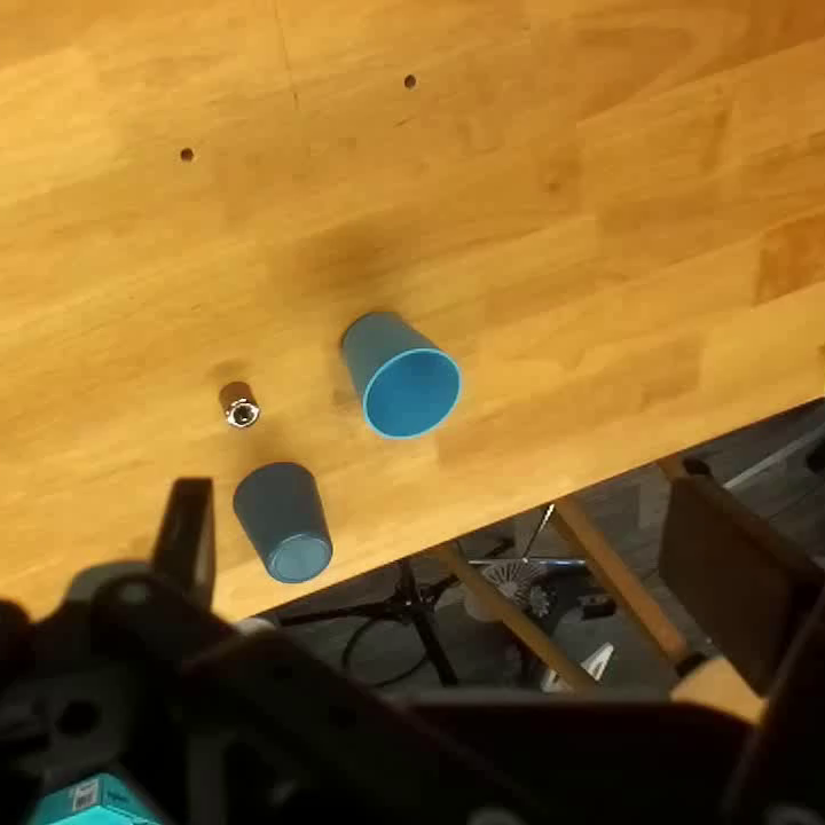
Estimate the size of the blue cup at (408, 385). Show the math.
Real size ≈ 9.9 cm
Opposite edges: (383, 312), (425, 432)
Apparent size = √((425 - 383)² + (432 - 312)²) = 127 px
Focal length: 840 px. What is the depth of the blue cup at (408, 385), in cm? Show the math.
Distance from the camera = focal length × real size / apparent size = 840 × 9.9 / 127 = 65.5 cm
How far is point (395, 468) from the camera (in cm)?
75.7
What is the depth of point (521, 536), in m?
2.013
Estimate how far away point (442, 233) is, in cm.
63.8
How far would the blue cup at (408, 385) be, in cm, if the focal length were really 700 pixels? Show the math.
Distance from the camera = focal length × real size / apparent size = 700 × 9.9 / 127 = 54.6 cm
